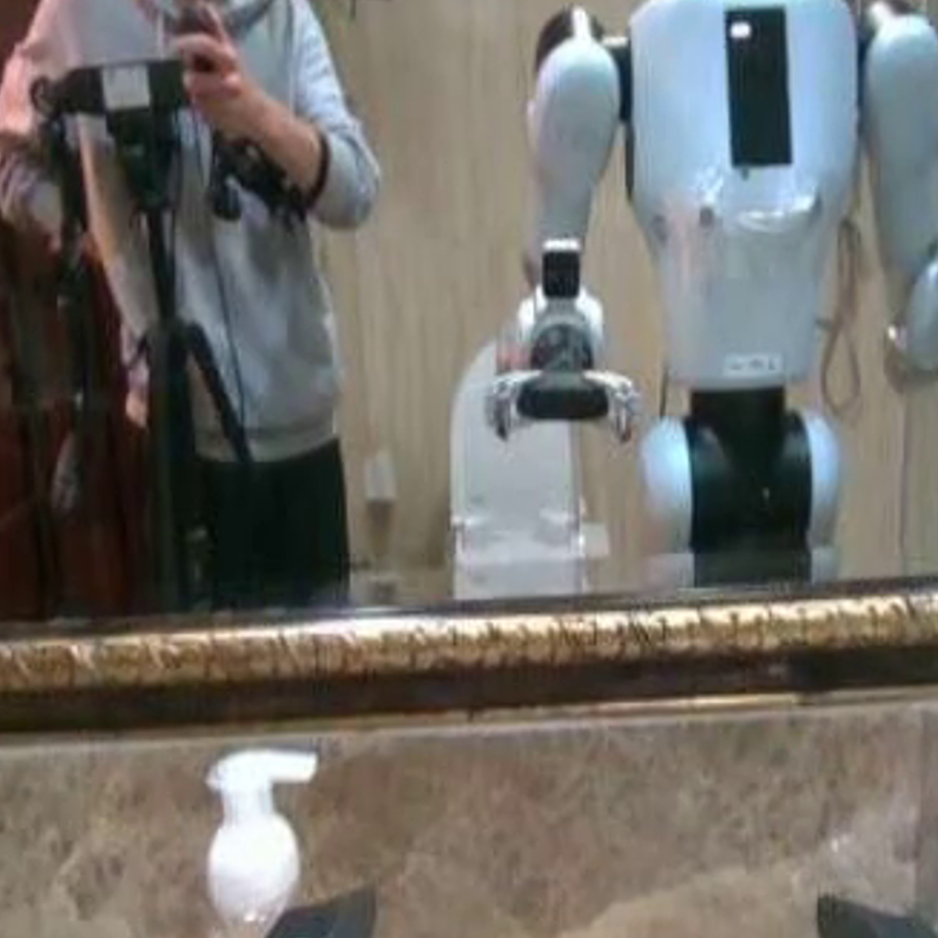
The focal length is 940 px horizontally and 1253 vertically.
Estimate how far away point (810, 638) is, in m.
0.461
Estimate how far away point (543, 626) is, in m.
0.460
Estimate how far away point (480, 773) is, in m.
0.482
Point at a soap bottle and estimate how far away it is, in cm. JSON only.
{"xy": [256, 870], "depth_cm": 38.9}
